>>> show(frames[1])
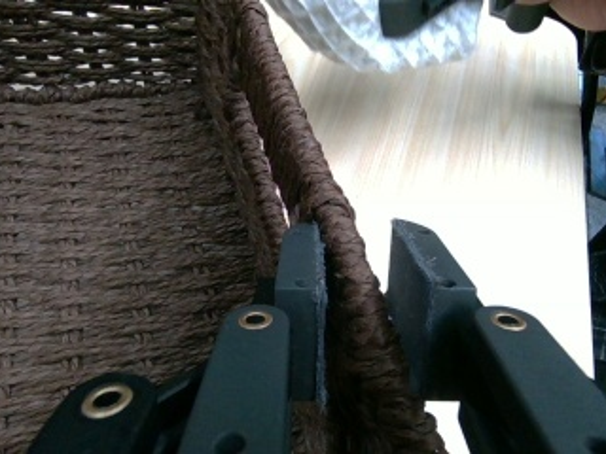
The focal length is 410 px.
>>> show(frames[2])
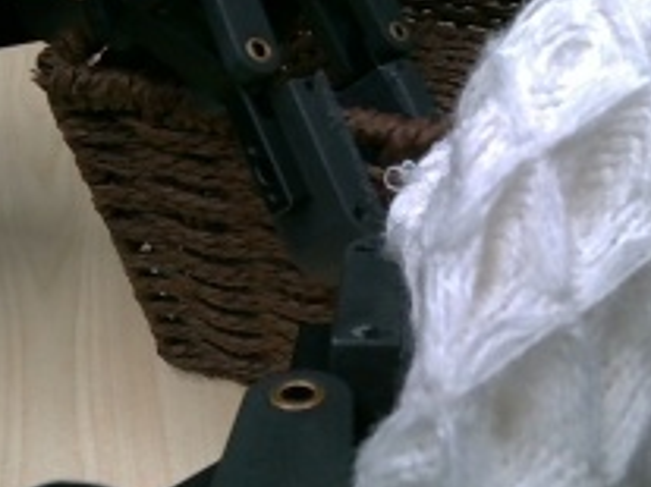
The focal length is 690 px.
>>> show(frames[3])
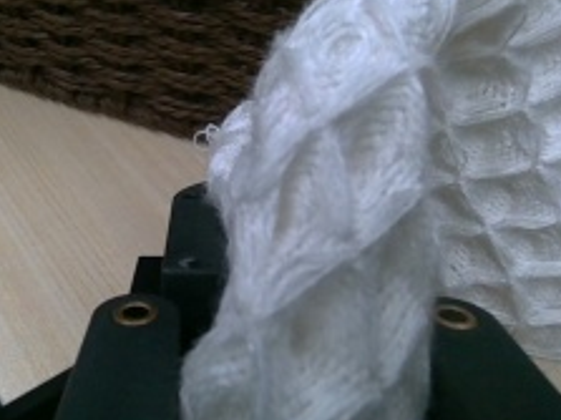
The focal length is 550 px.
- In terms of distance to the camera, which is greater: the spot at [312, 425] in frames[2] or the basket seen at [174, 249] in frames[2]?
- the basket seen at [174, 249] in frames[2]
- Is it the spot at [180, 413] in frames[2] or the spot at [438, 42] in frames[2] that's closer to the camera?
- the spot at [180, 413] in frames[2]
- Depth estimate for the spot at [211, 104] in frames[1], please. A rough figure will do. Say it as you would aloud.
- two hundred forty-seven millimetres
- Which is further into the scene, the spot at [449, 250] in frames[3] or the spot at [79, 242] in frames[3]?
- the spot at [79, 242] in frames[3]
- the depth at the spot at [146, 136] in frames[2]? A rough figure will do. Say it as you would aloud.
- one hundred sixty-nine millimetres
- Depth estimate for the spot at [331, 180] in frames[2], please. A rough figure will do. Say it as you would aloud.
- one hundred thirty millimetres
